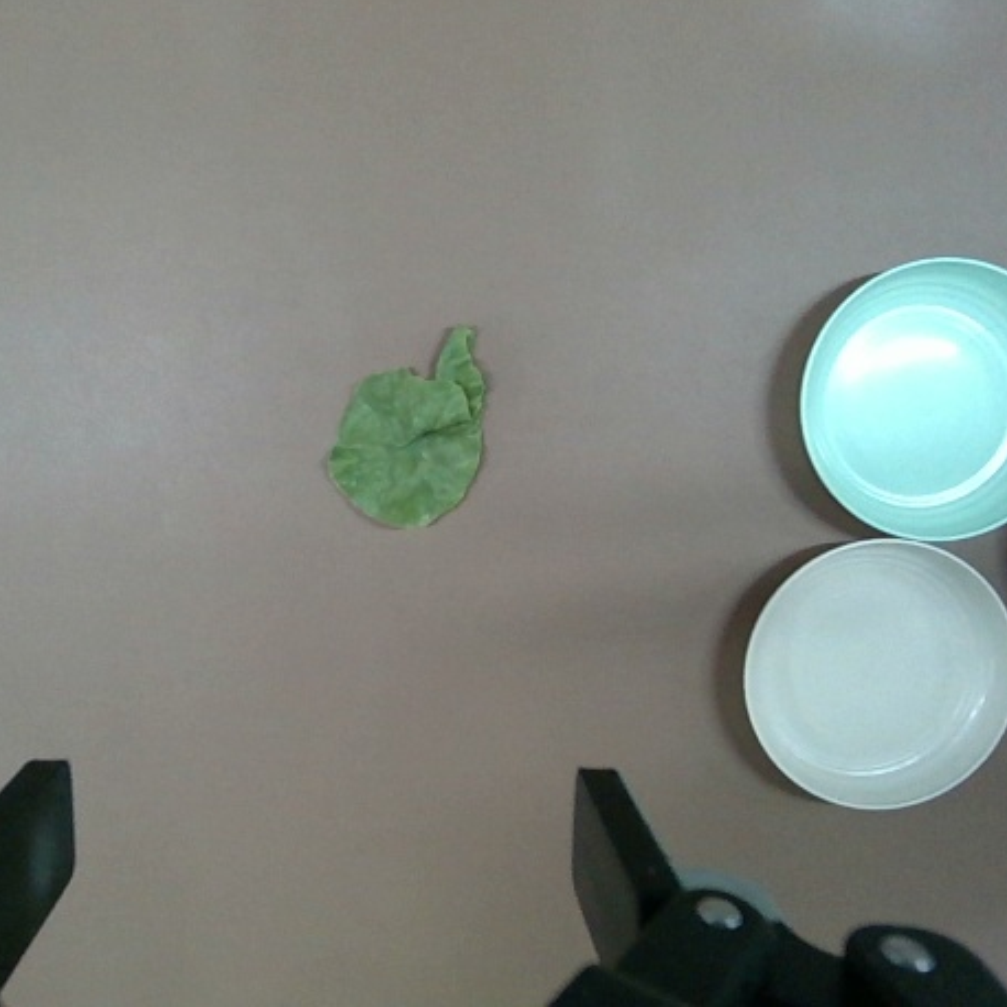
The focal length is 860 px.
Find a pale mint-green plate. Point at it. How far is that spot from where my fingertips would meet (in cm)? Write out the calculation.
Where the fingertips would meet: at (325, 811), depth ≈ 16.4 cm
Pale mint-green plate: at (939, 370), depth ≈ 61.2 cm
Forward = object depth - fingertip depth = 61.2 - 16.4 = 44.8 cm
Right of the fingertips ≈ 41.7 cm
Down from the fingertips ≈ -14.8 cm
Straight-line distance = √(forward² + right² + down²) = √(44.8² + 41.7² + (-14.8)²) = 63.0 cm
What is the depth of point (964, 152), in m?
0.61
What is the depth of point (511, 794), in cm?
63.5
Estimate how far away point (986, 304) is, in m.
0.60
